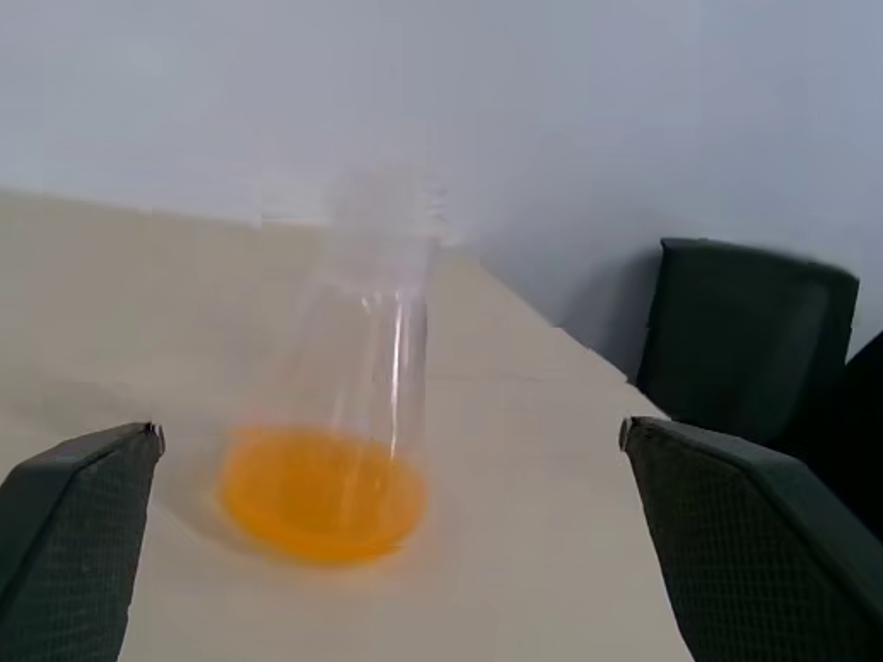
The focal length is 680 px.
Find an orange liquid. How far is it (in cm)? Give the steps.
Position in the image: (289, 490)
Edge pixels: (223, 479), (421, 514)
Span in the image = √((421 - 223)² + (514 - 479)²) = 201 px
Physical span ≈ 9.5 cm
Depth = focal length × physical span / span in the image = 680 × 9.5 / 201 = 32.1 cm
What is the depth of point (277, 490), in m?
0.307
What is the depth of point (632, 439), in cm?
10.0
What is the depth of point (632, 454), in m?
0.101
